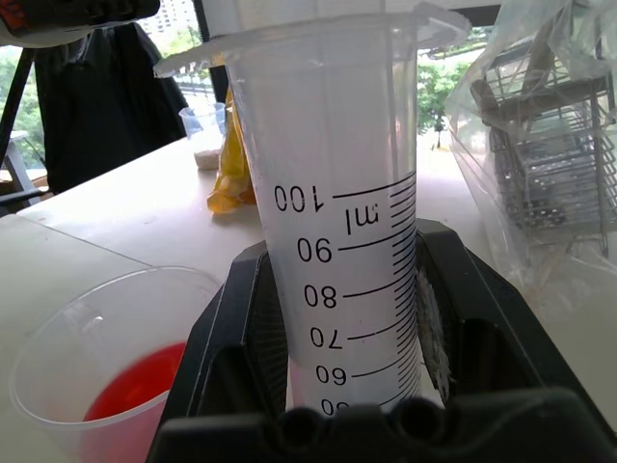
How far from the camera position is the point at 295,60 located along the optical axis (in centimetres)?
6.1

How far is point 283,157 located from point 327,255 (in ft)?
0.06

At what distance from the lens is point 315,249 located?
71mm

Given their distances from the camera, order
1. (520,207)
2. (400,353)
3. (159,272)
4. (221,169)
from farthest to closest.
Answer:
(221,169) → (520,207) → (159,272) → (400,353)

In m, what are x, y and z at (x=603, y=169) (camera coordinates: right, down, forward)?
(0.210, -0.044, 0.262)

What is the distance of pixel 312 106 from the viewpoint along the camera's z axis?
63 millimetres

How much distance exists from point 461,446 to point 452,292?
0.02 m

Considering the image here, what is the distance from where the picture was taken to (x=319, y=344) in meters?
0.08

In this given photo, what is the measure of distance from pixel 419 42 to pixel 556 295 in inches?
12.51

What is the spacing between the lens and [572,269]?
0.998ft

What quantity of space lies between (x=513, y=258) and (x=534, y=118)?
0.12m

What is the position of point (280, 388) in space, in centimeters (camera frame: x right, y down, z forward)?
(-0.5, 3.1, 7.4)

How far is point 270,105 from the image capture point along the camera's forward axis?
0.07 meters

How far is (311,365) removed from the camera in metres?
0.09

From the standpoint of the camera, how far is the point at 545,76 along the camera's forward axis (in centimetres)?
26.9

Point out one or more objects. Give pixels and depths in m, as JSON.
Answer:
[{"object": "syringe", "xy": [333, 240], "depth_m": 0.070}]

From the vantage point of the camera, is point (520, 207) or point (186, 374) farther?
point (520, 207)

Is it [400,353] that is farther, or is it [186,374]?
[400,353]
